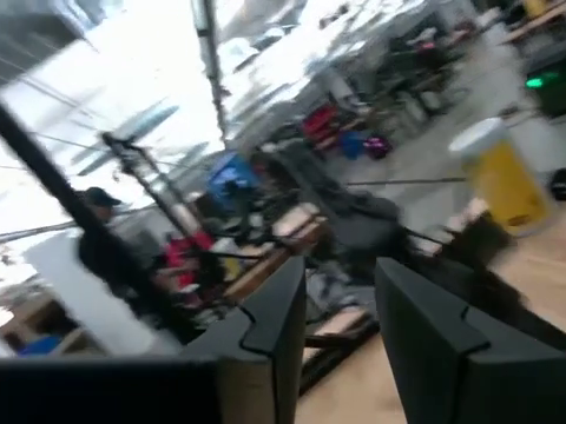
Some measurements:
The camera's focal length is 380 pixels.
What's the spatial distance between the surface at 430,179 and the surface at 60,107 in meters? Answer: 3.96
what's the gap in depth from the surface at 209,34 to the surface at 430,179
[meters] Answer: 1.06
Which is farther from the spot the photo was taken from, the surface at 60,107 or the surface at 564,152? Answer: surface at 60,107
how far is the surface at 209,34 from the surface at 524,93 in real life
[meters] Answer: 3.48
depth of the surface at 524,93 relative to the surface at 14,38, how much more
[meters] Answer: 1.81
